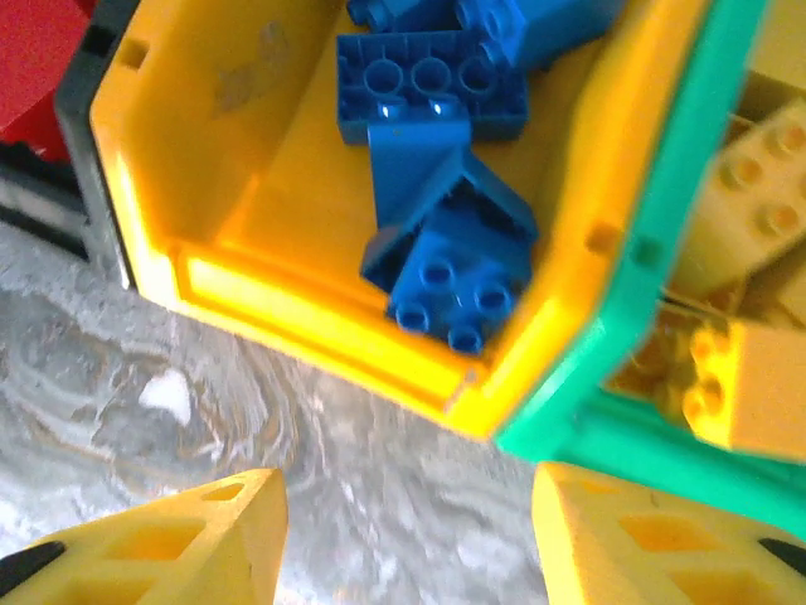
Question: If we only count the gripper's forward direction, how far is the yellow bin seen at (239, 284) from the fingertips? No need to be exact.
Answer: ~63 mm.

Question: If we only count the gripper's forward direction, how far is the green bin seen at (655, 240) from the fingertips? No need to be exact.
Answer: ~30 mm.

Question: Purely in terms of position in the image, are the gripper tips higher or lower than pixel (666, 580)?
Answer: Higher.

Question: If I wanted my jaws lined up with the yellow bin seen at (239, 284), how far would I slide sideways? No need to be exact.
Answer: Left: 49 mm.

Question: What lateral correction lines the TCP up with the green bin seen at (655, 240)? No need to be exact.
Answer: Right: 52 mm.

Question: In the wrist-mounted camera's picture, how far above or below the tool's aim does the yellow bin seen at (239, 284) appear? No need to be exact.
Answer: Up: 16 mm.

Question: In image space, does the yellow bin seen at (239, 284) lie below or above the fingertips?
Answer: Above.

